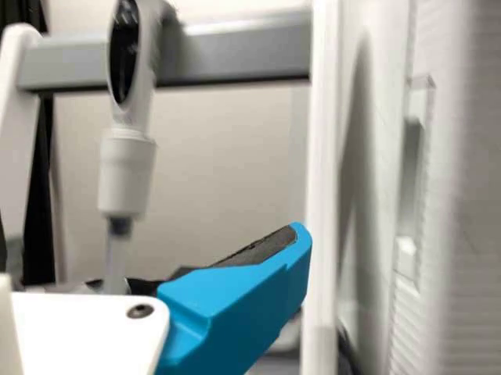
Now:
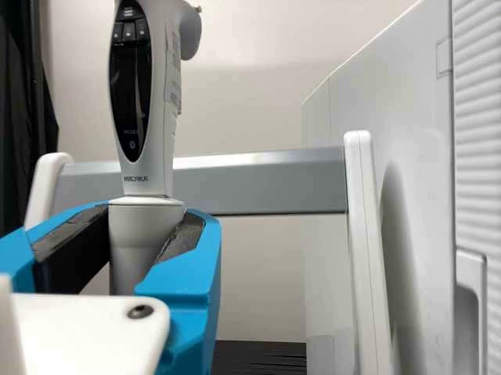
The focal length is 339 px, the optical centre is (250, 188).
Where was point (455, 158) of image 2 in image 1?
out of view
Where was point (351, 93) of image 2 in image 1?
out of view
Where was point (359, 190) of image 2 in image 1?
[323, 49]
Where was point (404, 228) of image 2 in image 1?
[368, 96]
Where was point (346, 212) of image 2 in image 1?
[311, 79]
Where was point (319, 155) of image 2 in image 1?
[287, 19]
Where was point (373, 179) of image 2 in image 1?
[338, 38]
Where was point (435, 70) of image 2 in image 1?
out of view
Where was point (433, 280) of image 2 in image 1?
[388, 135]
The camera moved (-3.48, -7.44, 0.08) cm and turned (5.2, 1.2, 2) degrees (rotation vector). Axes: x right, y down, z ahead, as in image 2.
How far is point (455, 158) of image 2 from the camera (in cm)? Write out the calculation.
Match in image 1: out of view, so can't triangulate
Depth by eye: about 19.5 cm
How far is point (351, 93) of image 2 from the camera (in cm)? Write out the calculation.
Match in image 1: out of view, so can't triangulate
Depth by eye: about 33.8 cm
